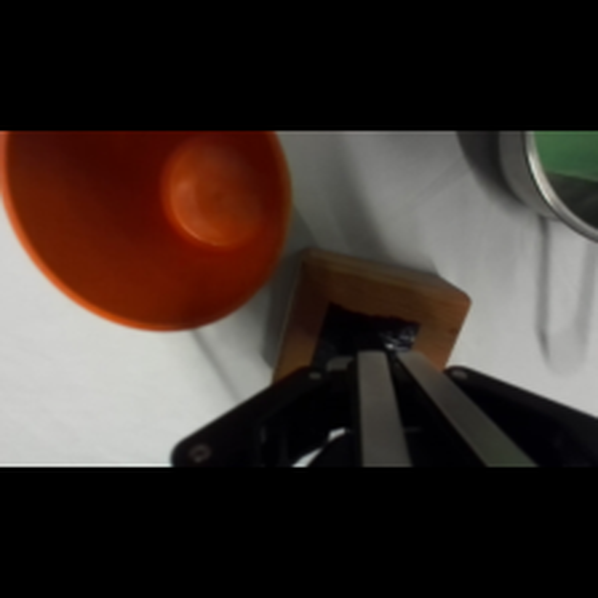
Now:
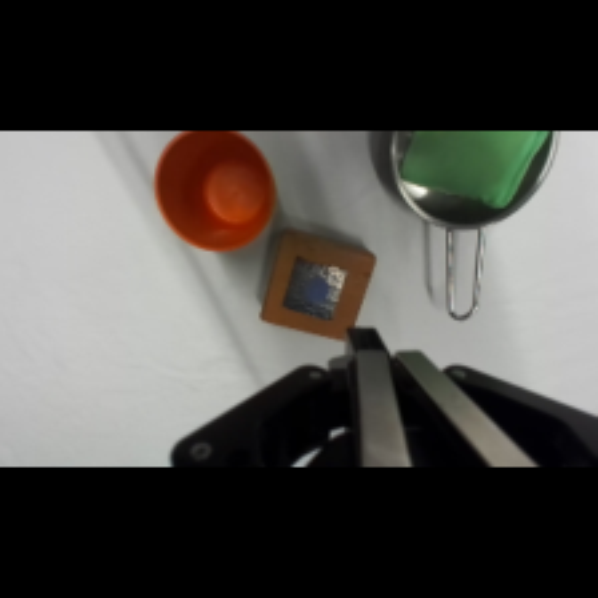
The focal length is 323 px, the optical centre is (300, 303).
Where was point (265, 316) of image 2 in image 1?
hidden
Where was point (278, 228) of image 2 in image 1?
[295, 249]
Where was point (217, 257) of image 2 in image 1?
hidden
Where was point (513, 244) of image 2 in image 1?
out of view
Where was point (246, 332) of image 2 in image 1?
hidden
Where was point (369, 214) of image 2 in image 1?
[448, 222]
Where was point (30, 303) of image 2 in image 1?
out of view
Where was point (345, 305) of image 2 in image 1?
hidden
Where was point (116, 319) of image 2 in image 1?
[49, 395]
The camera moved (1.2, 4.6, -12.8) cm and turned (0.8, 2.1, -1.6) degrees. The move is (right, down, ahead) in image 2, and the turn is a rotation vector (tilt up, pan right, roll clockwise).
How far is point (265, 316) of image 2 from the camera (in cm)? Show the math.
Match in image 1: hidden, so can't triangulate
Depth by eye ≈ 30.9 cm
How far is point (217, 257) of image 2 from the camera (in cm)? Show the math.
Match in image 1: hidden, so can't triangulate
Depth by eye ≈ 32.9 cm
